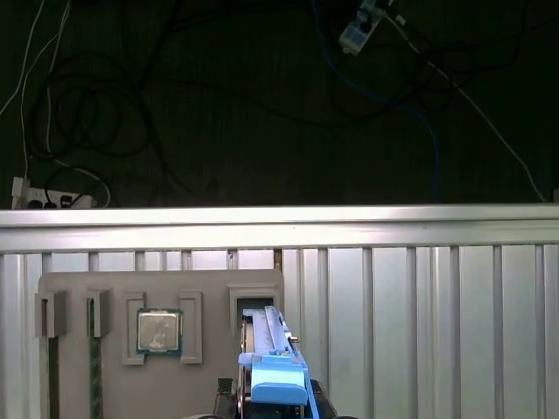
1. How wide is the small square silver processor chip at x=157, y=326, for grasping purposes? (in metres) Use a full sentence.
The span of the small square silver processor chip at x=157, y=326 from edge to edge is 0.034 m.
